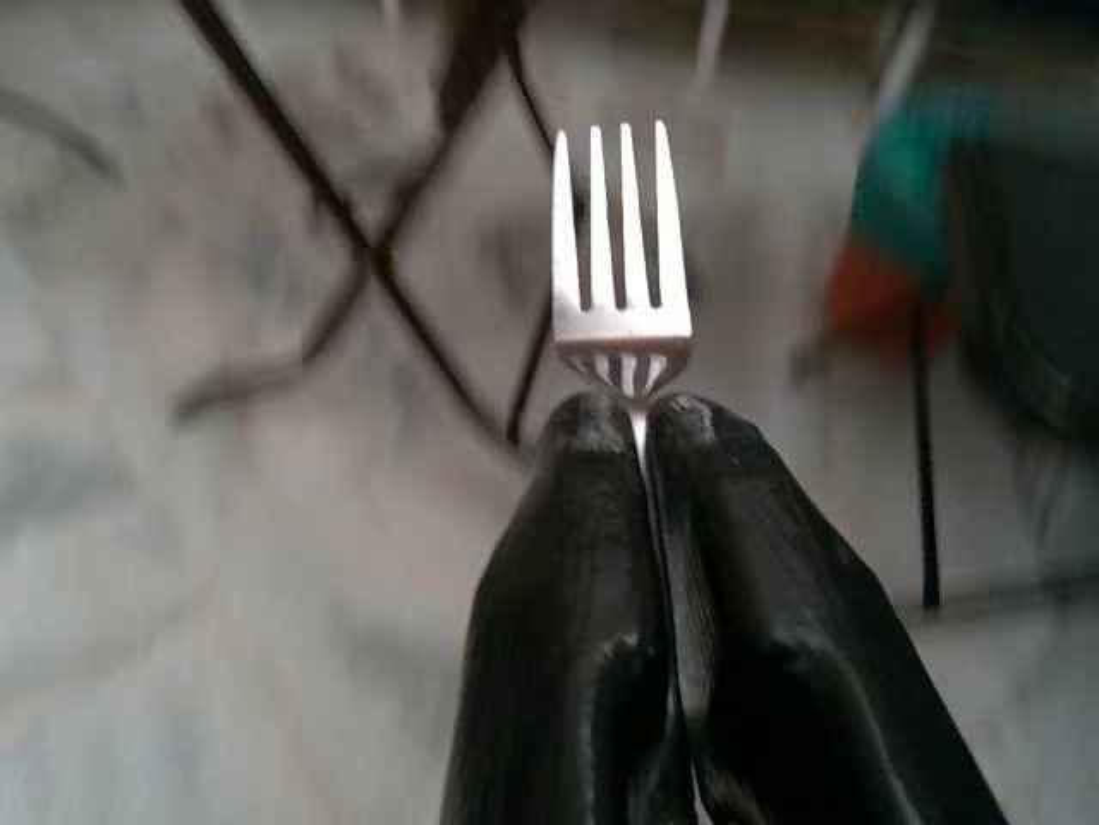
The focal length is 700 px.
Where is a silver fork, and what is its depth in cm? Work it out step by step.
Location: (627, 348)
Edges: (553, 307), (686, 291)
Span in the image = sqrt((686 - 553)**2 + (307 - 291)**2) = 134 px
Real span ~ 2.3 cm
Distance from the camera = focal length * real span / span in the image = 700 * 2.3 / 134 = 12.0 cm
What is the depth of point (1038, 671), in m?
0.80
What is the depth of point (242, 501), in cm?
81.7
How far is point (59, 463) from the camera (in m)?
0.83
